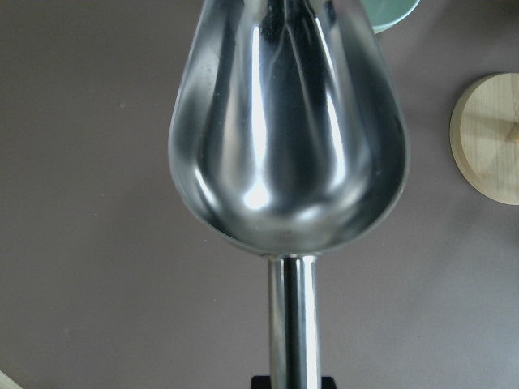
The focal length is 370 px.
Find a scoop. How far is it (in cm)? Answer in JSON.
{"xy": [288, 121], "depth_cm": 14.2}
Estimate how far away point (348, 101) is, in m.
0.155
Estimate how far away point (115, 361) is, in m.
0.365
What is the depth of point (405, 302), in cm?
39.6
